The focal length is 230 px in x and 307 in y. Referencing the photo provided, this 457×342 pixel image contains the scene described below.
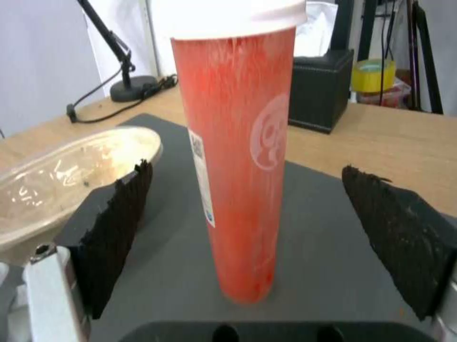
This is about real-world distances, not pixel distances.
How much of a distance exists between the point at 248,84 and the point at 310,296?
15.6 cm

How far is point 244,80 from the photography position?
0.119 m

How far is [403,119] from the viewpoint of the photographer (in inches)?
17.37

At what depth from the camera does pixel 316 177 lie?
329 mm

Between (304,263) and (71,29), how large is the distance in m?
1.152

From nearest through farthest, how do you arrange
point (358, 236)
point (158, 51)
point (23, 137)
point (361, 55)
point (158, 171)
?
point (358, 236)
point (158, 171)
point (23, 137)
point (158, 51)
point (361, 55)

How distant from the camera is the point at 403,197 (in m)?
0.089

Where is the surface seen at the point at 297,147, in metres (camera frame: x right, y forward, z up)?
(0.117, 0.397, 0.031)

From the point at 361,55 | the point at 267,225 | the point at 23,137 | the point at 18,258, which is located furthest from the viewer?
the point at 361,55

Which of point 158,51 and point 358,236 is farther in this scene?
point 158,51

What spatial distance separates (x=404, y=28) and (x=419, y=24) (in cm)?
36.6

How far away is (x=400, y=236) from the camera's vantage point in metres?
0.085

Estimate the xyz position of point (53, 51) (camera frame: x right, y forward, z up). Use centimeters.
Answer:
(-70.1, 92.2, 36.4)

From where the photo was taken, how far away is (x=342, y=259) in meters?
0.228

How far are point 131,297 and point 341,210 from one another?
240 millimetres

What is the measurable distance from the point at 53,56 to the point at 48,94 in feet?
0.374

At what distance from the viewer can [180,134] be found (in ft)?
1.554

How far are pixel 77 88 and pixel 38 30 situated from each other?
20.0 cm

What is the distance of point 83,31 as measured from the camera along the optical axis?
3.268 feet

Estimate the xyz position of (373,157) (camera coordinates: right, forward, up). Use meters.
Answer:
(0.224, 0.356, 0.017)

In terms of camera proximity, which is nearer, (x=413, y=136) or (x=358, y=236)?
(x=358, y=236)

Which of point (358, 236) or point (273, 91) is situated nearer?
point (273, 91)

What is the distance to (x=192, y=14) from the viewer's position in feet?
0.354
